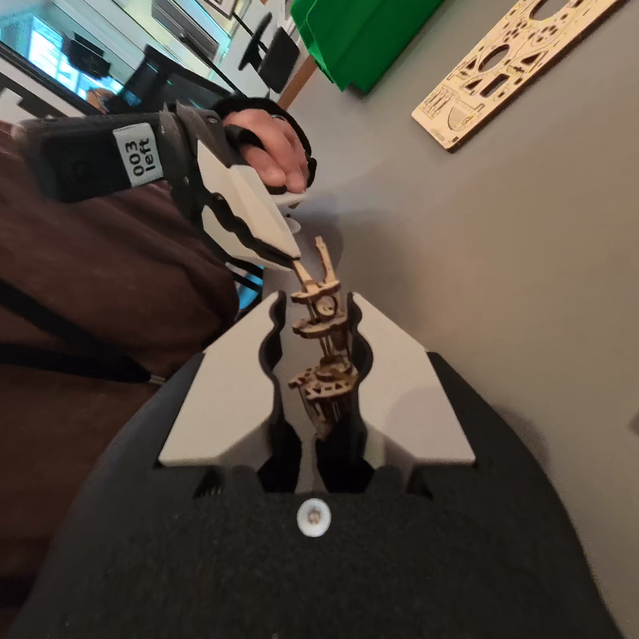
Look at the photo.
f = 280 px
depth check: the wooden model at (325, 355) vs the punched wooden parts sheet at (510, 69), which is farther Answer: The punched wooden parts sheet
Please tell me whether the spot at pixel (28, 71) or the green bin at (357, 32) is farther from the camera. Answer: The spot at pixel (28, 71)
The spot at pixel (549, 356) or the spot at pixel (124, 41), which one's closer? Answer: The spot at pixel (549, 356)
Quick one: how much further out is the spot at pixel (31, 121) than the spot at pixel (255, 441)? In cm, please. Answer: Approximately 9.7 centimeters
is the spot at pixel (543, 25) further away than 10 centimeters from cam
Return a boolean. Answer: True
Straight-line distance, the punched wooden parts sheet at (510, 69) to the green bin at (357, 32)? In cm, please. Answer: Approximately 20.1 centimeters
what is distance of the spot at pixel (470, 88) to the camera
In cm, please. Answer: Approximately 22.2 centimeters
